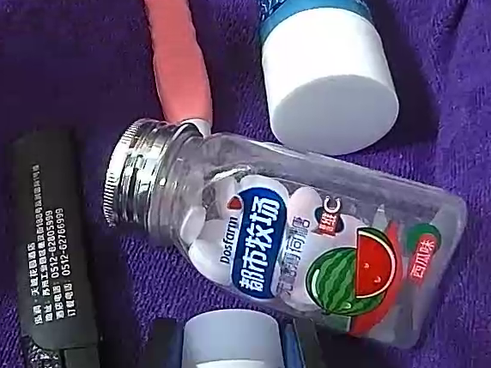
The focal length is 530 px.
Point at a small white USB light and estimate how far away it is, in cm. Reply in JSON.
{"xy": [231, 361], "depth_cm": 10.4}
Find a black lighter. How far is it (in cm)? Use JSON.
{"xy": [51, 262], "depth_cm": 12.7}
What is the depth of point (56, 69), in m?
0.178
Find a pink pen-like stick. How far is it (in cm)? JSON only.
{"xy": [175, 57], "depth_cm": 16.1}
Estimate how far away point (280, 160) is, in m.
0.112
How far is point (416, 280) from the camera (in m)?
0.101
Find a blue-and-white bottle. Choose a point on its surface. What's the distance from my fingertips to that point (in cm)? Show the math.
Where the fingertips would meet: pixel (239, 347), depth ~ 12.9 cm
Blue-and-white bottle: pixel (318, 39), depth ~ 13.1 cm
Ahead = object depth - fingertip depth = 13.1 - 12.9 = 0.2 cm
Right of the fingertips ~ 2.1 cm
Down from the fingertips ~ -7.9 cm
Distance = sqrt(ahead**2 + right**2 + down**2) = sqrt(0.2**2 + 2.1**2 + (-7.9)**2) = 8.2 cm
